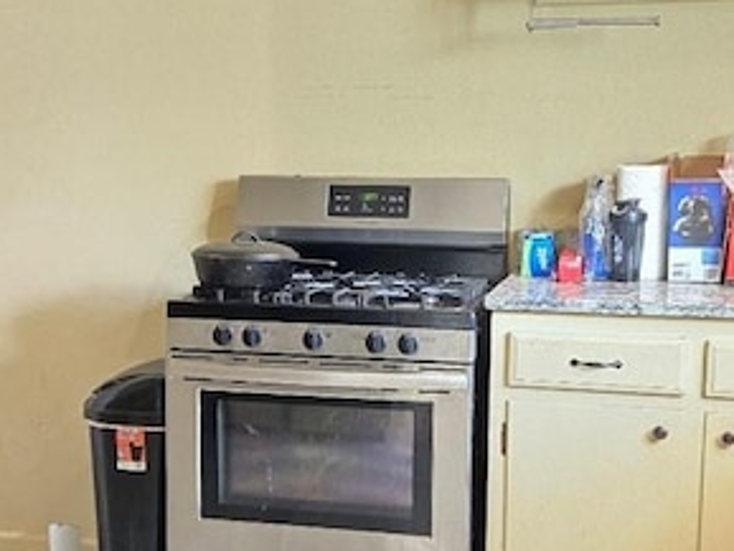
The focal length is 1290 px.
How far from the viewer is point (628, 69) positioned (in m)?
3.42

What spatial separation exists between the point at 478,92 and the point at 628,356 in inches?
36.8

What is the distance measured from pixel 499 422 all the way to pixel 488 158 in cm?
83

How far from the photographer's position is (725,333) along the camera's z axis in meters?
2.88

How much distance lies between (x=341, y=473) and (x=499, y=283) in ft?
2.24

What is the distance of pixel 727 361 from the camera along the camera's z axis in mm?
2872

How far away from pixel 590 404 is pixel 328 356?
0.61 m

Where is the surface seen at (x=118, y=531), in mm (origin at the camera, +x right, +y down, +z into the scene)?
(-658, 679, 3353)

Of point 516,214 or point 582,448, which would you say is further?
point 516,214

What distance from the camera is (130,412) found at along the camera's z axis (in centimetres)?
332

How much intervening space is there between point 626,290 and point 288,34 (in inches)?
46.7

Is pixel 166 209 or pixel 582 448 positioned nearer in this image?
pixel 582 448

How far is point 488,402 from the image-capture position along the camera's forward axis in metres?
3.04

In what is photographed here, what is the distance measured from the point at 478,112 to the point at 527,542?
1169 mm

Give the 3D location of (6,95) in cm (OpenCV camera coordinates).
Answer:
(-108, -54, 380)

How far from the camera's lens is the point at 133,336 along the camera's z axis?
3.80 m

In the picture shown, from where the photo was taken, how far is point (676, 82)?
340cm

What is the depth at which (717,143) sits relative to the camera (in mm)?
3397

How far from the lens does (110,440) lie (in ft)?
10.9

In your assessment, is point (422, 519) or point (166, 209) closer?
point (422, 519)

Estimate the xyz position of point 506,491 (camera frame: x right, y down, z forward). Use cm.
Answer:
(32, 50, 303)
